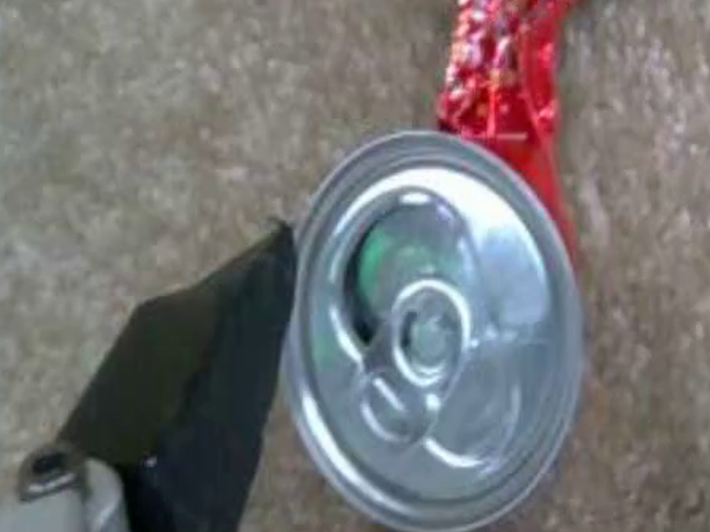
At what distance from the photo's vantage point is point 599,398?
147 millimetres

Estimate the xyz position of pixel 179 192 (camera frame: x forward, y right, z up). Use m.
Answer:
(0.182, -0.039, 0.013)

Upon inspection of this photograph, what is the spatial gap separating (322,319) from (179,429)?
0.059 meters

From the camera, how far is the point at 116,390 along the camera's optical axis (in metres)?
0.094

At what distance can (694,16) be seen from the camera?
16.5 centimetres

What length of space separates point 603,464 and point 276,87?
0.322 ft

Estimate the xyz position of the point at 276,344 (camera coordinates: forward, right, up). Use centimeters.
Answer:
(12.4, -1.2, -0.9)

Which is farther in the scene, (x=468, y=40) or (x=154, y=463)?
(x=468, y=40)

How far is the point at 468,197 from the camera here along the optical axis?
0.141 meters

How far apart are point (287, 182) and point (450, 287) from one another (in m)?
0.051

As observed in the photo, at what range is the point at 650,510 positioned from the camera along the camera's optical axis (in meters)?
0.139

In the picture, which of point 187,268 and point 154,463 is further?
point 187,268

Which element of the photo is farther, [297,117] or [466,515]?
[297,117]

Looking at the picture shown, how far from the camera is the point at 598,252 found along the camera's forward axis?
0.155 meters

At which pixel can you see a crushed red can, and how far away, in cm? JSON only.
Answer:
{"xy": [435, 331], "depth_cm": 14.1}

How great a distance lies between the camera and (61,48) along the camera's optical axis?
201 mm

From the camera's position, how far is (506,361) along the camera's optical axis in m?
0.139

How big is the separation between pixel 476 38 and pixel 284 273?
57 millimetres
